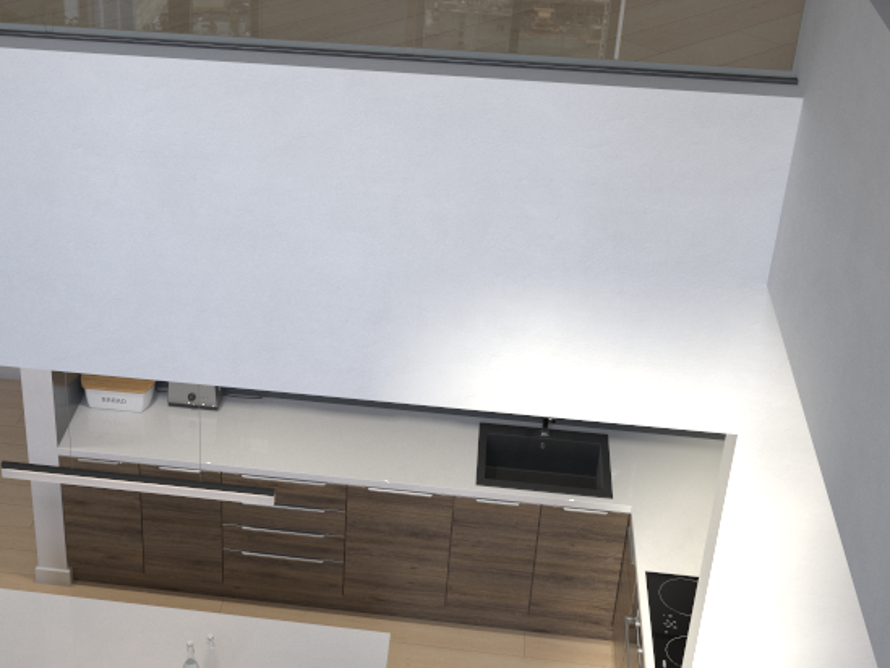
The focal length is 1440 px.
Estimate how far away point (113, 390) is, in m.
7.168
